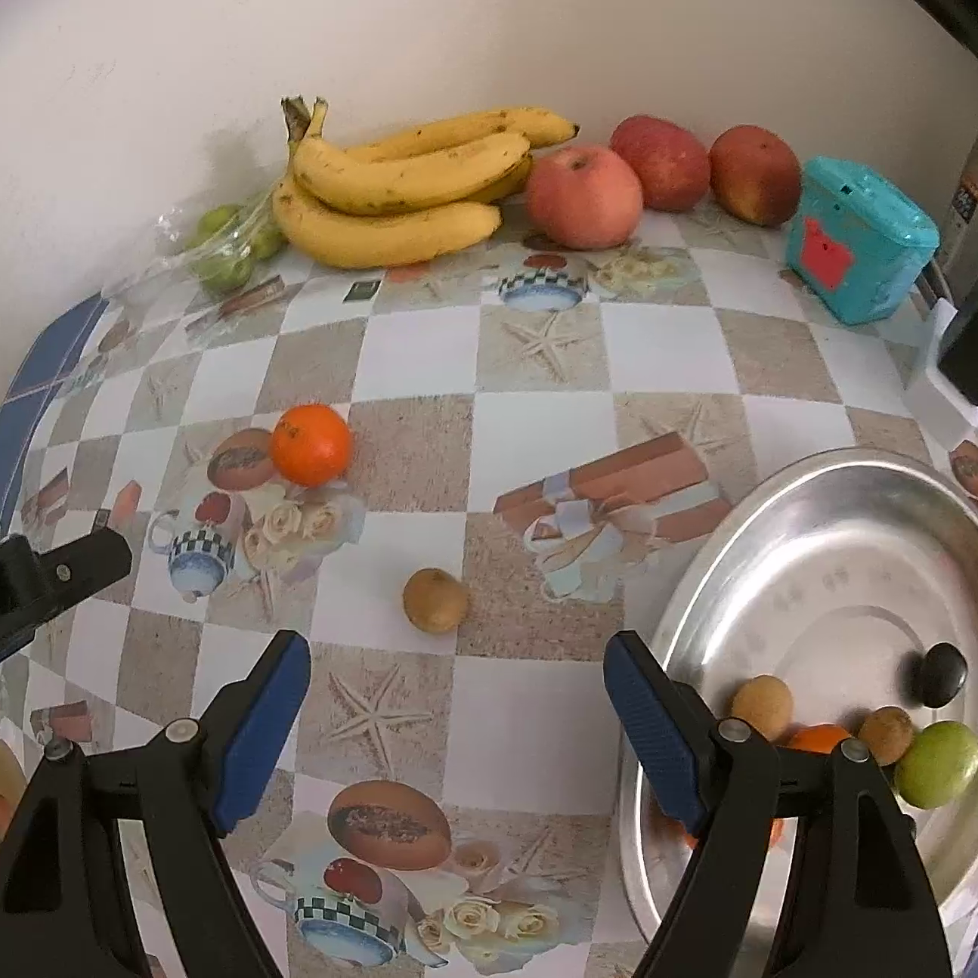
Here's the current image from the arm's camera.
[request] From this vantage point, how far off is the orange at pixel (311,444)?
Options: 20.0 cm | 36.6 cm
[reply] 20.0 cm
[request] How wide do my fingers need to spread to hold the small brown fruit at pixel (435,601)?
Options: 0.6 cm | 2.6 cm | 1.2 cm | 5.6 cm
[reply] 2.6 cm
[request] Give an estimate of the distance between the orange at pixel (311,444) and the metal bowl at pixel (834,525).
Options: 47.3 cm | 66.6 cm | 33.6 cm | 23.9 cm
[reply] 23.9 cm
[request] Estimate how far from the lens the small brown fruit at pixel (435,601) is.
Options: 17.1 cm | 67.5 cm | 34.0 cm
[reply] 17.1 cm
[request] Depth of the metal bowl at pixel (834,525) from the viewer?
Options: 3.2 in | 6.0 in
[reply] 6.0 in
